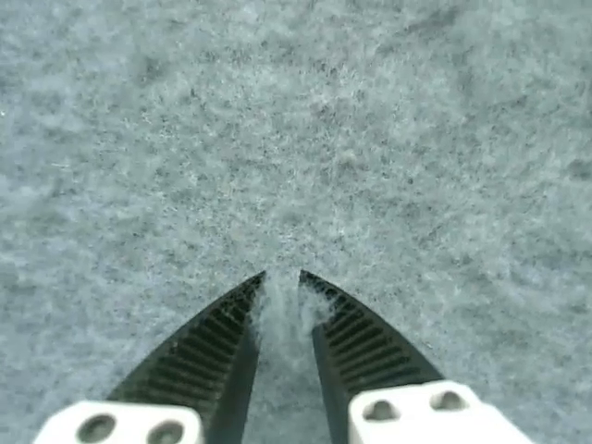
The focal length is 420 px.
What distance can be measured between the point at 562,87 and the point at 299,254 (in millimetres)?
102

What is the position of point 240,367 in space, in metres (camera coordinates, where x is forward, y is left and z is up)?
(0.094, 0.013, -0.033)

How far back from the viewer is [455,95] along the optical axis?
0.447 feet

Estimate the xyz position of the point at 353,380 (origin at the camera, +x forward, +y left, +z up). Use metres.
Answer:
(0.085, -0.012, -0.032)

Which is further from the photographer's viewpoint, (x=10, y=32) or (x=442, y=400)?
(x=10, y=32)

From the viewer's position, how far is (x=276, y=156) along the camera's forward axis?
0.442 feet

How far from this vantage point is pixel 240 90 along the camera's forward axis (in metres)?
0.136

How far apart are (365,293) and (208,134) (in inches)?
2.82

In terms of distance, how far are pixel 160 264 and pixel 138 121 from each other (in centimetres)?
4.6

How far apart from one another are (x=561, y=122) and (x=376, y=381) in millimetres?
108

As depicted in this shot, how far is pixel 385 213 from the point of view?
13.4 centimetres

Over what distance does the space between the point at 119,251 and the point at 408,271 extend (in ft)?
0.301

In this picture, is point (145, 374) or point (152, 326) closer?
point (145, 374)

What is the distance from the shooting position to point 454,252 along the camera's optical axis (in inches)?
5.24

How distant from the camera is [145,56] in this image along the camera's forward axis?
13.7 cm

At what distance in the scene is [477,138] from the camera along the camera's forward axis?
0.135m

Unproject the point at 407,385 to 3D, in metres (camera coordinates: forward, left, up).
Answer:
(0.081, -0.022, -0.032)

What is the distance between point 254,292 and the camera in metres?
0.115

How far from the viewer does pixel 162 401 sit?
3.07 inches

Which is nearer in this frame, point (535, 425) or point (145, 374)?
point (145, 374)

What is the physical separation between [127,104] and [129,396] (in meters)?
0.094
